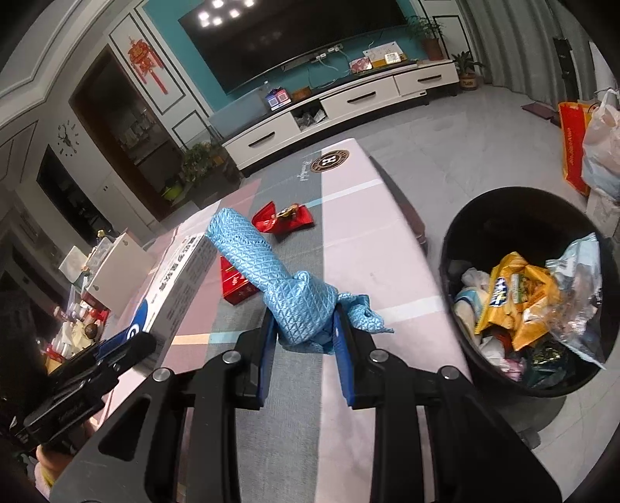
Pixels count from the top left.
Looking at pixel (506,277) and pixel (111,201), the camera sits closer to pixel (506,277).
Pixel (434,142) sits 3.6 feet from the camera.
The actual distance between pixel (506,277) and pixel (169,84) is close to 8.2 feet.
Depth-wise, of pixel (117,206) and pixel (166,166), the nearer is pixel (117,206).
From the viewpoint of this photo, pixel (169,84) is 4.9 feet away.
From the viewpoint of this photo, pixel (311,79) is 5.3 feet away.
